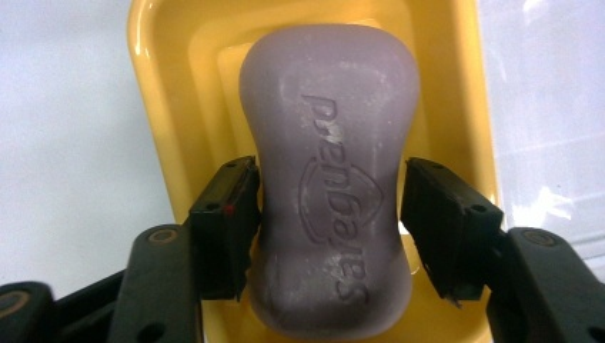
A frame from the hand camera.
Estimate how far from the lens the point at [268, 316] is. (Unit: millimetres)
78 mm
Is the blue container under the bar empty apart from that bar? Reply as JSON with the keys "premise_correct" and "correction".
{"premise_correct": false, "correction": "The container under the bar is yellow, not blue; the bar is the only item plainly seen in it."}
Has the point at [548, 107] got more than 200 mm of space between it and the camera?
no
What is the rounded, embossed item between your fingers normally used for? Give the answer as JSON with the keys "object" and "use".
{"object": "bar of soap", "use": "washing hands and body"}
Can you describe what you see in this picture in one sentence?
A greyish-purple bar of soap embossed with the word 'safeguard' sits in a yellow dish on a pale surface, between the black fingers of my gripper.
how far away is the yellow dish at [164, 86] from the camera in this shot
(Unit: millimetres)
81 mm
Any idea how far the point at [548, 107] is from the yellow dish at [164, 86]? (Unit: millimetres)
137 mm
